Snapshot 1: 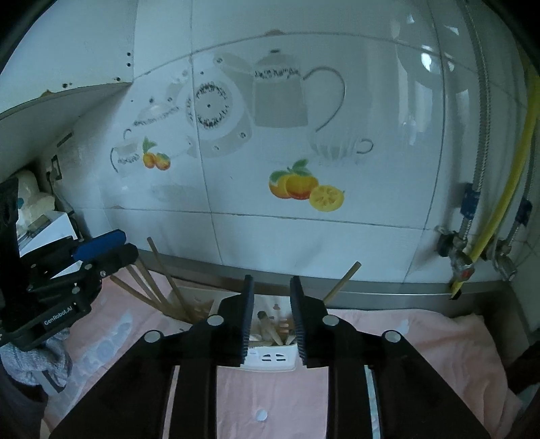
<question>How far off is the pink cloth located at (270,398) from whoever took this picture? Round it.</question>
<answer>25 cm</answer>
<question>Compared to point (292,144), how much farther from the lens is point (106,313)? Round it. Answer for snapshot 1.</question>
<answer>15 cm</answer>
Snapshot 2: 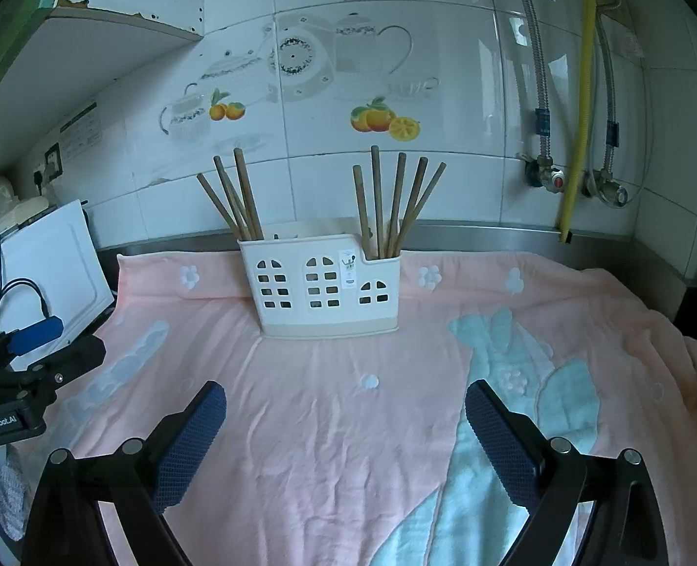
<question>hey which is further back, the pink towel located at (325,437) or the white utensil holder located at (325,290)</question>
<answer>The white utensil holder</answer>
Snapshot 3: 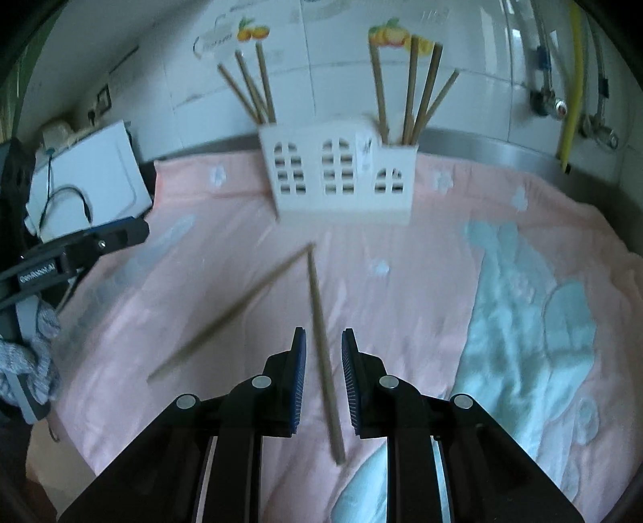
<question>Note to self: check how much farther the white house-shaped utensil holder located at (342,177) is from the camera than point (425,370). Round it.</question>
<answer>11 cm</answer>
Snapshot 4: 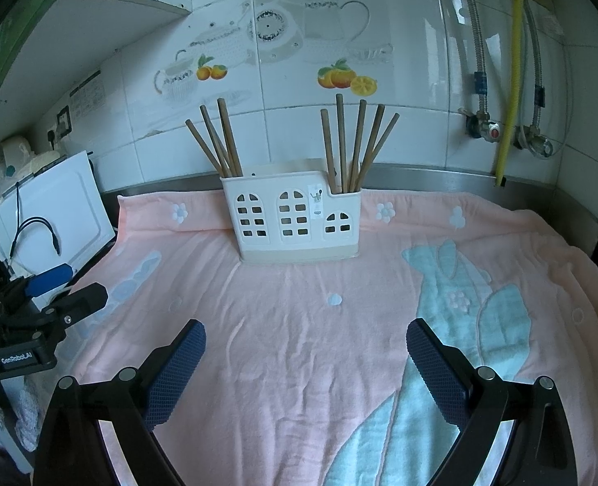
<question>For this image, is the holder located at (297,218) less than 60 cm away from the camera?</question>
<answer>Yes</answer>
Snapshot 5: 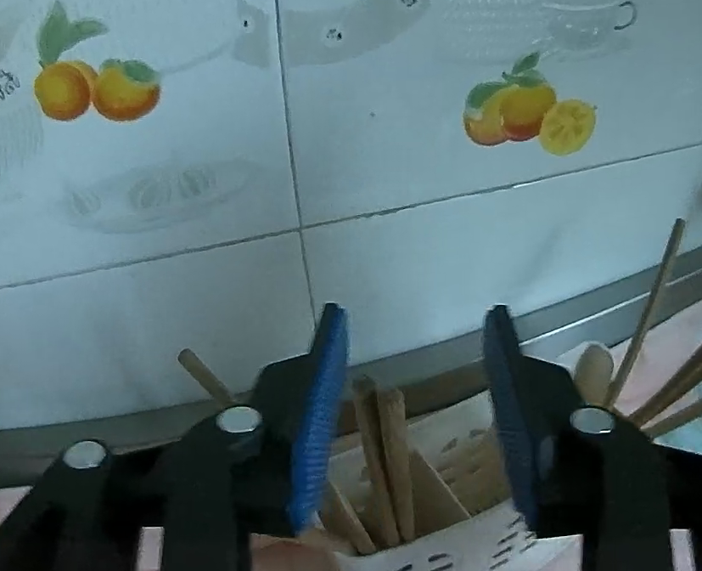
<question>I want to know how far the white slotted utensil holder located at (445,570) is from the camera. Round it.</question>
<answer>25 cm</answer>
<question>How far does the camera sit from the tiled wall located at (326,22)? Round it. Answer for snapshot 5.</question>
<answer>23 cm</answer>
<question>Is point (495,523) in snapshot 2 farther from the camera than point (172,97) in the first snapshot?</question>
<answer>No</answer>
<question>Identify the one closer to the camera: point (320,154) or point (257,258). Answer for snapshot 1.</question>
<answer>Point (320,154)</answer>
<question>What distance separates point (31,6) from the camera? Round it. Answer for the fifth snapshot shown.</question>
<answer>19 cm</answer>
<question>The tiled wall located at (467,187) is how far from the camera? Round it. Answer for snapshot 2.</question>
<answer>42 cm</answer>
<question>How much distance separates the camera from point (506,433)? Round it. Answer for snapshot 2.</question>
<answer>7 cm</answer>
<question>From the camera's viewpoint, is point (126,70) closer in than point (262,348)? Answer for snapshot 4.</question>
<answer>No</answer>
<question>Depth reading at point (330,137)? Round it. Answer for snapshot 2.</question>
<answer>41 cm</answer>
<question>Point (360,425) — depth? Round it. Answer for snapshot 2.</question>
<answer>27 cm</answer>
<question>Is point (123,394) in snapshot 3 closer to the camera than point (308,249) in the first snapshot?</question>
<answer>Yes</answer>
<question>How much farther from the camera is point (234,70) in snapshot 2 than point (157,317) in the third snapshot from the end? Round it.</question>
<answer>12 cm</answer>
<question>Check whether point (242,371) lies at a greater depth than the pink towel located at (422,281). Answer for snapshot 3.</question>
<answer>No</answer>
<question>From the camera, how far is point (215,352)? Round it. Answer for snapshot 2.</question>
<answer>38 cm</answer>
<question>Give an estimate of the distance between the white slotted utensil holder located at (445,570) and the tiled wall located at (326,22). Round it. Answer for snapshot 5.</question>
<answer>29 cm</answer>
